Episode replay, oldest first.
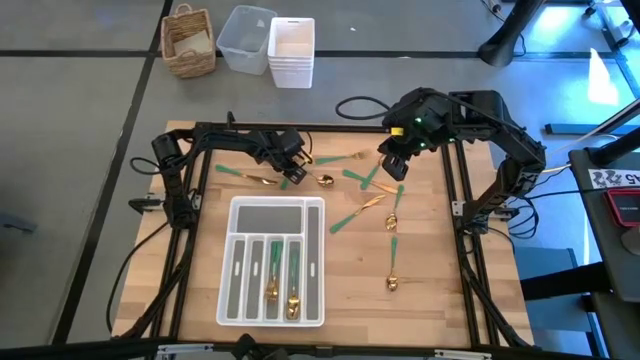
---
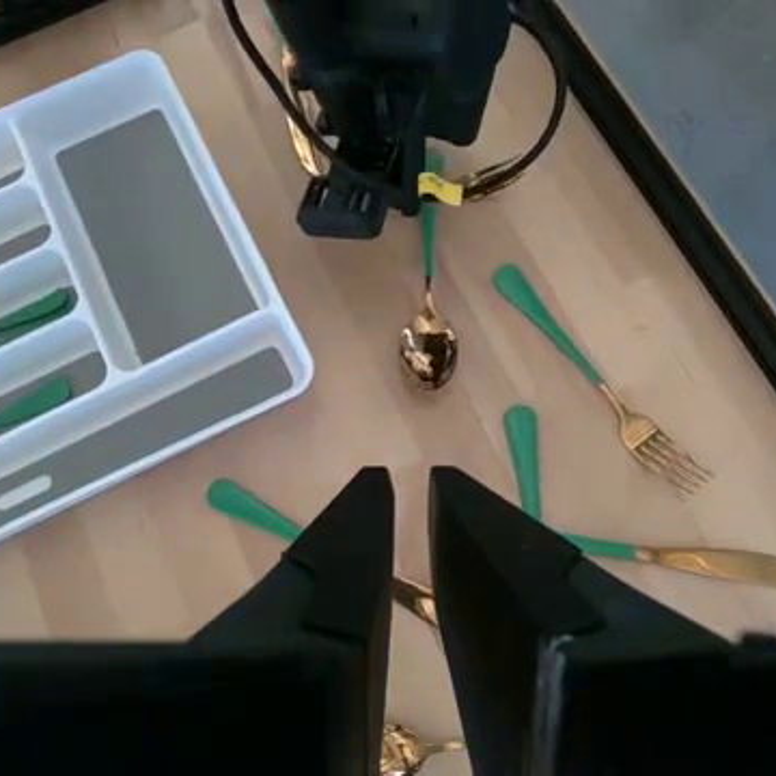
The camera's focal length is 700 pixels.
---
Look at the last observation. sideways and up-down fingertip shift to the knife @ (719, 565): Right 231 mm, then down 213 mm.
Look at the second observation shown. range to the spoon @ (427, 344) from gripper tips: 403 mm.
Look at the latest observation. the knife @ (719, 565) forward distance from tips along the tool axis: 292 mm.
